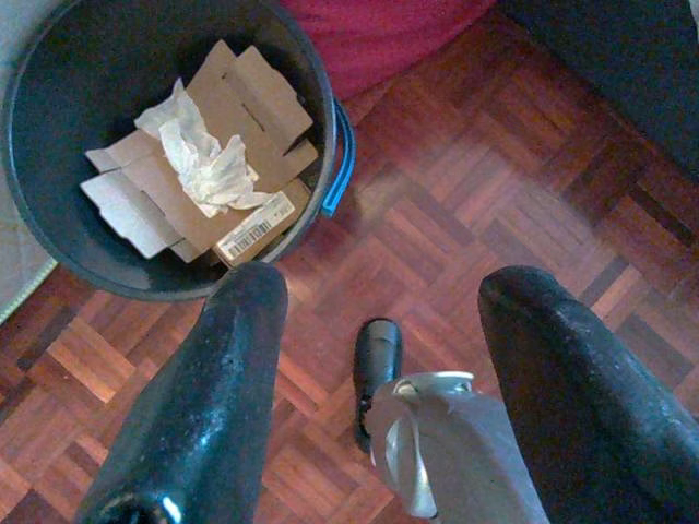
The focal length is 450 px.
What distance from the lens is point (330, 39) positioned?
477 millimetres

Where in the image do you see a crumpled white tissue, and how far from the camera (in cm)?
(202, 158), 49.8 cm

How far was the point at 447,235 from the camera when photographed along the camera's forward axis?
2.127 ft

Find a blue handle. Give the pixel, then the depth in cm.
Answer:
(345,173), 39.8 cm

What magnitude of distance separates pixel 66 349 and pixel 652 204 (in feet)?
2.921

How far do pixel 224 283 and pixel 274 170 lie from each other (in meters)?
0.432

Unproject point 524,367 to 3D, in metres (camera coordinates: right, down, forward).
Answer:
(0.032, 0.020, 0.082)

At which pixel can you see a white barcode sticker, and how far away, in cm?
[253,233], 47.7 cm

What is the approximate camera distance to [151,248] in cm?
45.5

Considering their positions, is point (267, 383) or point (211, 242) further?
point (211, 242)

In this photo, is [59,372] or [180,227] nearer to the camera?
[180,227]

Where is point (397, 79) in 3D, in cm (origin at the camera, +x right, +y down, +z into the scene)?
(6.7, -26.8, 64.5)

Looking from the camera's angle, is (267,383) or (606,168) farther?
(606,168)

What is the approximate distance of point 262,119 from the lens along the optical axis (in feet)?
1.540

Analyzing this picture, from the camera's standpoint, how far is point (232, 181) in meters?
0.509

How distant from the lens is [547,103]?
0.645 metres

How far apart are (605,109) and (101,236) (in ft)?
2.242

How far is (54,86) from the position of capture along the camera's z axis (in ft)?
1.305

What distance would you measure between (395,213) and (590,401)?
59.5cm

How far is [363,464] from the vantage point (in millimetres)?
639
